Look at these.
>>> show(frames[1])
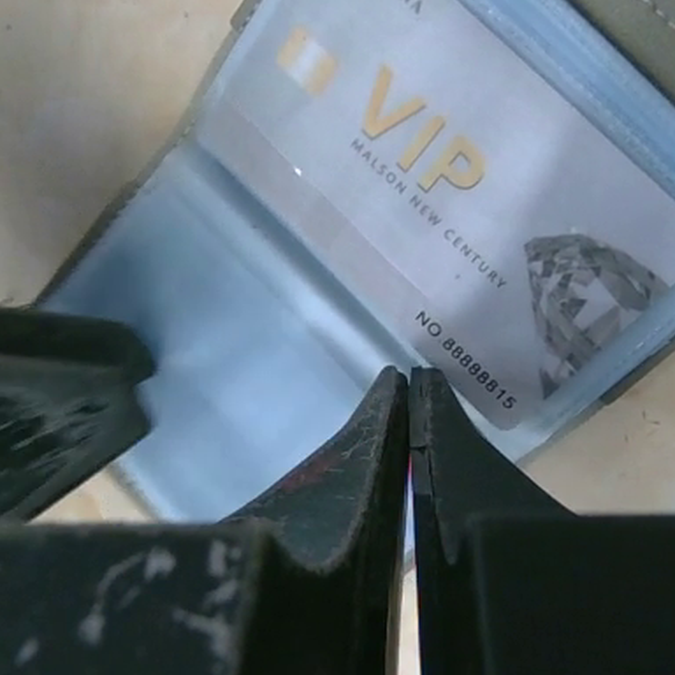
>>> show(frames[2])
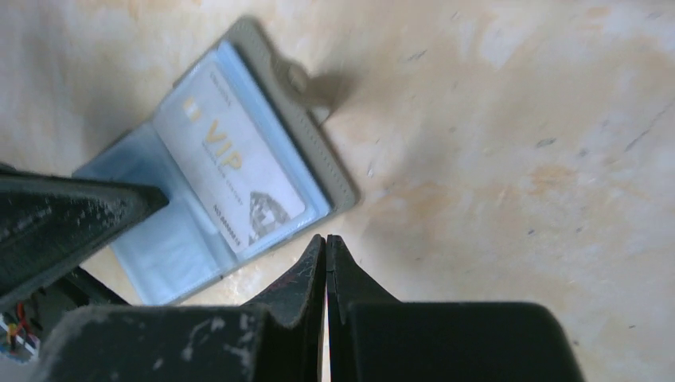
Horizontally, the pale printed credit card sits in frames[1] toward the right.
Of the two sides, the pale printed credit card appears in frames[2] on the left.
